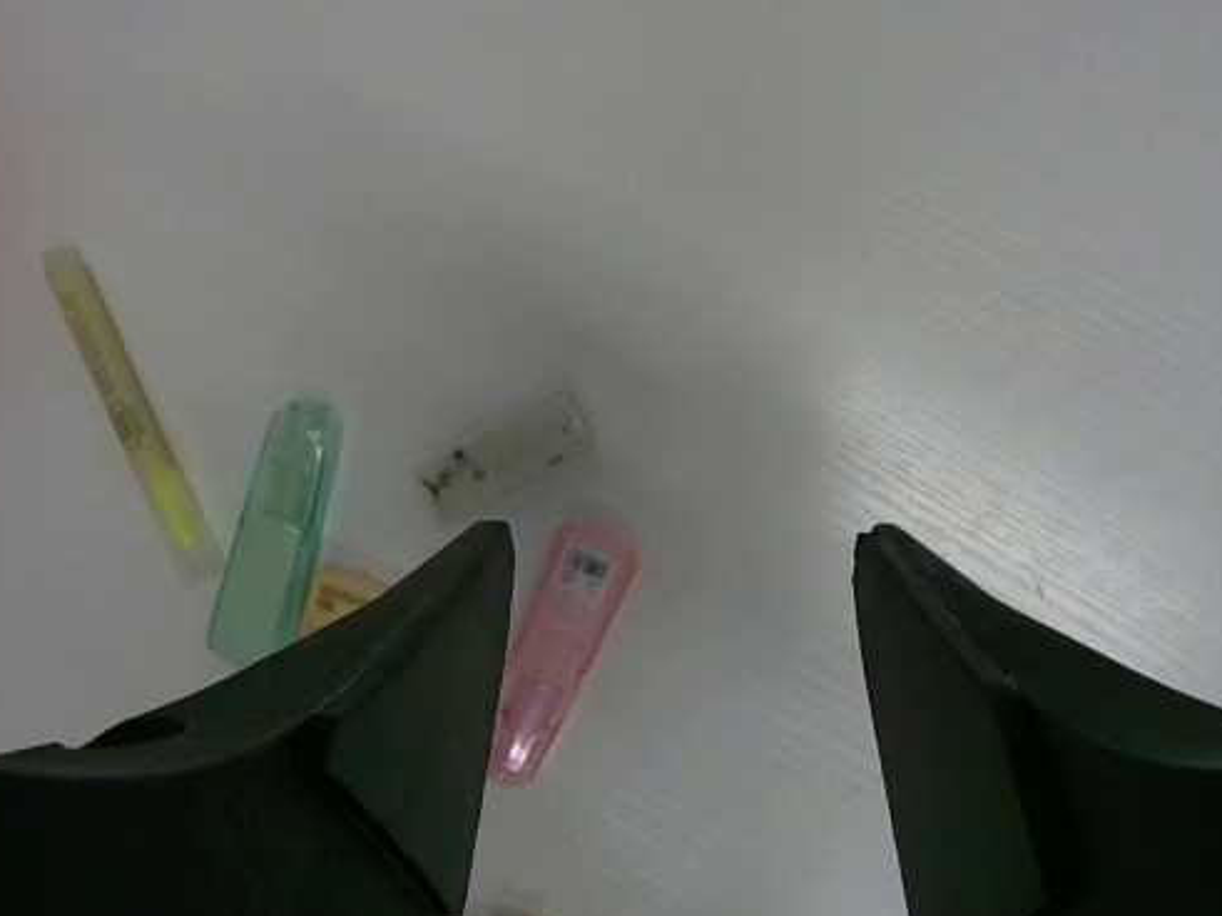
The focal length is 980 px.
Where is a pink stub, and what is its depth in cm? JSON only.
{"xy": [561, 611], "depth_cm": 30.0}
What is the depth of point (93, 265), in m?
0.320
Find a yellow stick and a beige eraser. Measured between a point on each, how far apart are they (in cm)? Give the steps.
Yellow stick: pixel (123, 404), depth ≈ 31.7 cm
Beige eraser: pixel (511, 446), depth ≈ 30.1 cm
Offset across the image ≈ 13.1 cm
Depth offset = 31.7 − 30.1 = 1.6 cm
Distance = √(offset across the image² + depth offset²) = √(13.1² + 1.6²) = 13.2 cm
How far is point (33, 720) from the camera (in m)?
0.319
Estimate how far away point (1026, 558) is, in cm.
29.9
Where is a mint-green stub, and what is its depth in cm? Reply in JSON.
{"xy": [275, 526], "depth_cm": 30.6}
